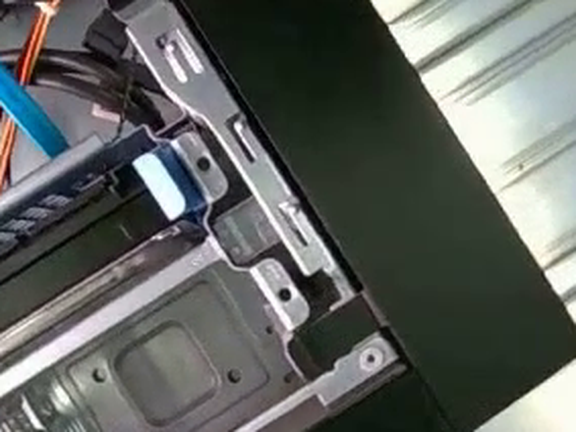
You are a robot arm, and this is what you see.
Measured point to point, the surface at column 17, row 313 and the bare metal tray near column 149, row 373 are 15.6 centimeters apart.
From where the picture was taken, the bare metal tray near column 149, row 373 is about 34.2 centimeters away.
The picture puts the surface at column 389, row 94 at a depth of 17.8 centimeters.
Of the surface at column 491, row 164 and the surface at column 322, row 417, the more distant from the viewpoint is the surface at column 491, row 164.
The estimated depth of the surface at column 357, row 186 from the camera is 17.6 centimeters.
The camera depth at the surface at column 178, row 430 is 34.0 centimeters.
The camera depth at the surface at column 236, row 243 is 19.6 centimeters.
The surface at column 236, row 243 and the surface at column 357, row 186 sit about 3.6 centimeters from each other.
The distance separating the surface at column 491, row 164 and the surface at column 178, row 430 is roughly 17.8 centimeters.
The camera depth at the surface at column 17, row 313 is 19.3 centimeters.
